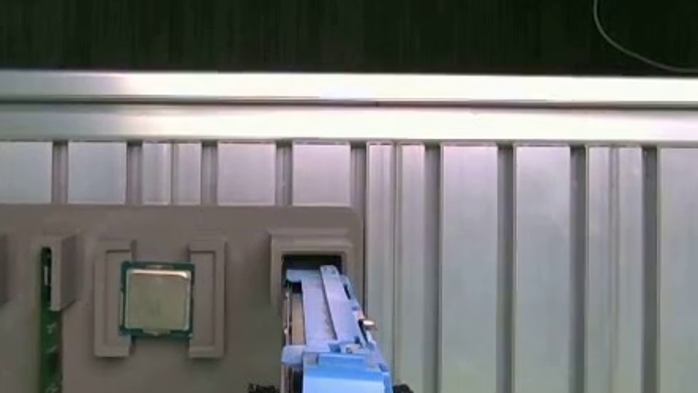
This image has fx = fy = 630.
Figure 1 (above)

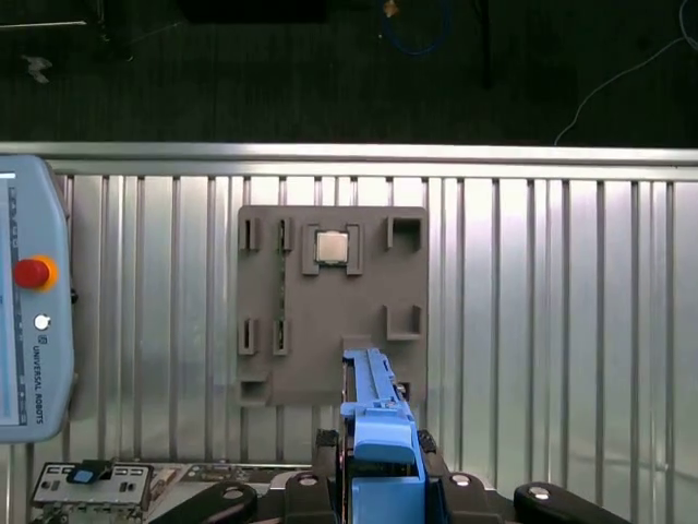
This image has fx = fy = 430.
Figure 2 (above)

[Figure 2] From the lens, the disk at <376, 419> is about 13.1 centimeters away.
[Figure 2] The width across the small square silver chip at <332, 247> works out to 3.3 centimeters.
